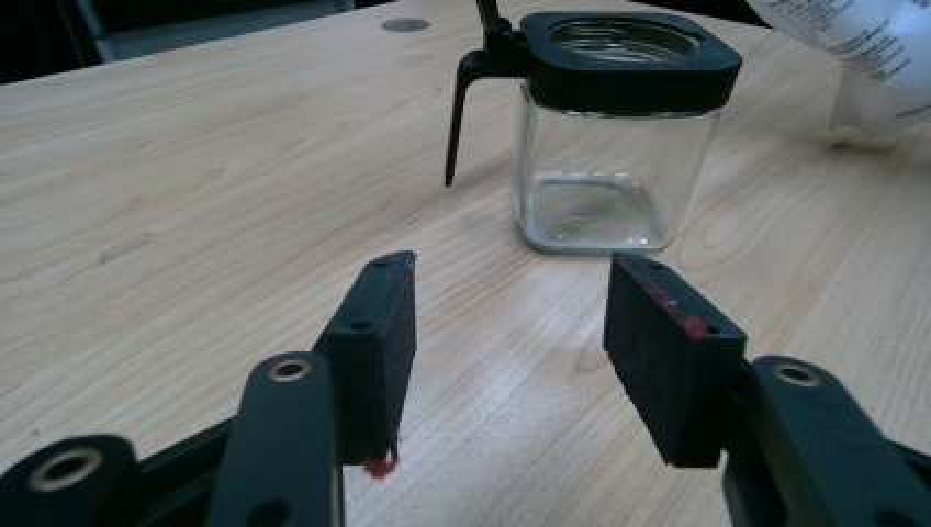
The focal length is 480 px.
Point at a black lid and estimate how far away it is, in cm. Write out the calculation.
Pixel: (637, 80)
Edge pixels: (532, 63), (741, 63)
Size in the image = 741 - 532 = 209 px
Physical size ~ 7.0 cm
Distance from the camera = focal length * physical size / size in the image = 480 * 7.0 / 209 = 16.1 cm
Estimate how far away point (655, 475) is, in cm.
13.7
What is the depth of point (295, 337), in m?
0.176
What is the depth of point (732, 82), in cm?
16.2
